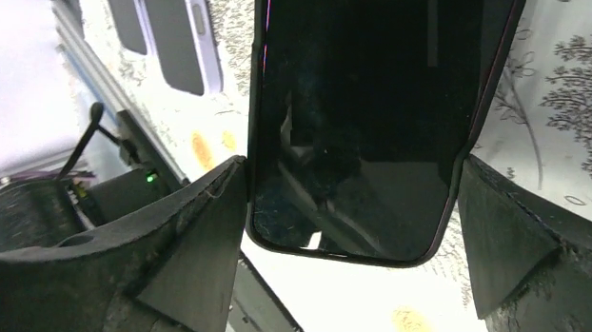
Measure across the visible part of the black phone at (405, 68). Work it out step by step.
Actual span ≈ 7.6 cm
Endpoints: (253, 60), (498, 73)
Span in pixels = sqrt((498 - 253)^2 + (73 - 60)^2) = 245 px
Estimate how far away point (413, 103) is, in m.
0.130
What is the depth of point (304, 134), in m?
0.135
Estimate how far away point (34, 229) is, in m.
0.317
